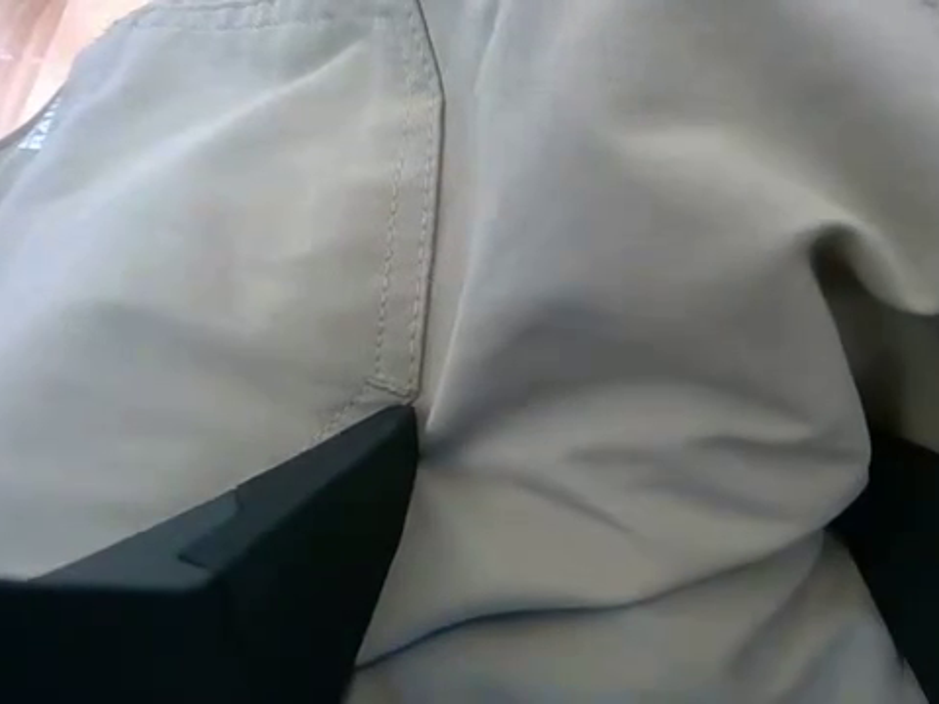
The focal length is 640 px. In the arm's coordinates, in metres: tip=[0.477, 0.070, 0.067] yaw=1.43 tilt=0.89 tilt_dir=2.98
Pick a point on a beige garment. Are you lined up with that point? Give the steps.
Beige garment: at (617, 294)
Spot straight below the gripper: (620, 462)
Gap right in the image: about -0.003 m
Gap up in the image: about 0.010 m
Image right, in the arm's axes = (cos(yaw), sin(yaw)) = (cos(1.43), sin(1.43)) = (0.140, 0.990)
Image up, in the arm's axes = (-sin(yaw), cos(yaw)) = (-0.990, 0.140)
Move = gap right * image right + gap up * image up = -0.003 * (0.140, 0.990) + 0.010 * (-0.990, 0.140) = (-0.010, -0.002) m
Target = tip + move = (0.477, 0.070) + (-0.010, -0.002) = (0.467, 0.068) m
Length of the move = sqrt((-0.010)^2 + (-0.002)^2) = 0.010 m
Lined up (within 0.02 m)? 0.010 < 0.02, so yes
